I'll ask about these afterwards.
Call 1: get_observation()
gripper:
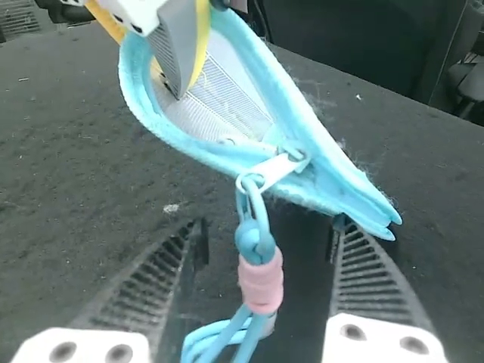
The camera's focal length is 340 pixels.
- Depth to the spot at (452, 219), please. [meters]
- 0.259 m
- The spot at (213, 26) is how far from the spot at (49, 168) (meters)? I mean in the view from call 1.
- 0.224 m
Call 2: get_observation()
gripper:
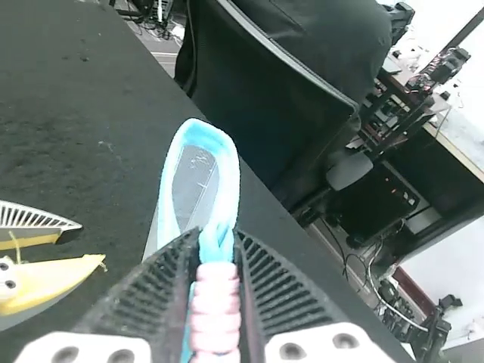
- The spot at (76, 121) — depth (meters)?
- 0.419 m
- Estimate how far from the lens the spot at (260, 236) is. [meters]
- 0.449 m
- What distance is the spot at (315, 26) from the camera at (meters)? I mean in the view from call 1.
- 0.625 m
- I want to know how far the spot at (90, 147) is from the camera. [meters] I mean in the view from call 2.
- 0.405 m
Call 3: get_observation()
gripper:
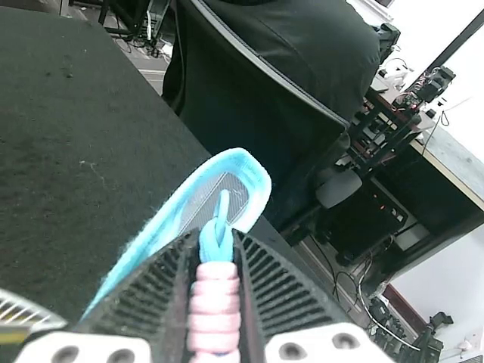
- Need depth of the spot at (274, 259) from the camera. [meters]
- 0.114 m
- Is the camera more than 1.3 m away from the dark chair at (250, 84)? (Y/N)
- N
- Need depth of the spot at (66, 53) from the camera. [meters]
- 0.514 m
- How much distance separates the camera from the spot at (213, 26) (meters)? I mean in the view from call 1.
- 0.135 m
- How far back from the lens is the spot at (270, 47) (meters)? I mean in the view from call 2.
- 0.571 m
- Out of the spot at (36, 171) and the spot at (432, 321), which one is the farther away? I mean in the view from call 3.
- the spot at (432, 321)
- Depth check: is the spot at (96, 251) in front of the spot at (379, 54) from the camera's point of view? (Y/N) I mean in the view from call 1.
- Y
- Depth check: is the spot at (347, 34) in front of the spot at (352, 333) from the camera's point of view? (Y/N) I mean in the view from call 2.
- N
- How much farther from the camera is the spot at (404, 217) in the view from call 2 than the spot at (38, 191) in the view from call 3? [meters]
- 1.248 m
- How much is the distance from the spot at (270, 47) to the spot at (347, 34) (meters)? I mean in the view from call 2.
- 0.148 m
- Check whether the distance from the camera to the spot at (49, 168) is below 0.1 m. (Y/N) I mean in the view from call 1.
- N
